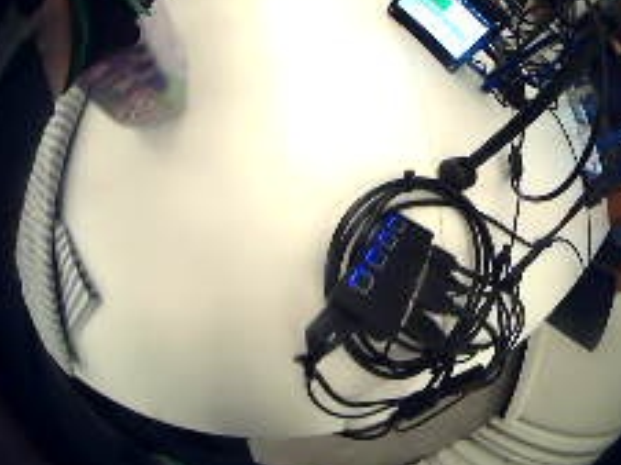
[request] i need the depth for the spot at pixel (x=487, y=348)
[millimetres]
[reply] 160
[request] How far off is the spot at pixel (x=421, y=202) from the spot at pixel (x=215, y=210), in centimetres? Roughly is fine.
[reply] 17
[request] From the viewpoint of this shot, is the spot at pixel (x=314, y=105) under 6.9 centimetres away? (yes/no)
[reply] No.
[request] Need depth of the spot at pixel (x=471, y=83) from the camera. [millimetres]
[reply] 165
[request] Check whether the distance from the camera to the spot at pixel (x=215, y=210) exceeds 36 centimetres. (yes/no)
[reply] No.
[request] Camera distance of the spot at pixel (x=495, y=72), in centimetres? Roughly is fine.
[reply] 14
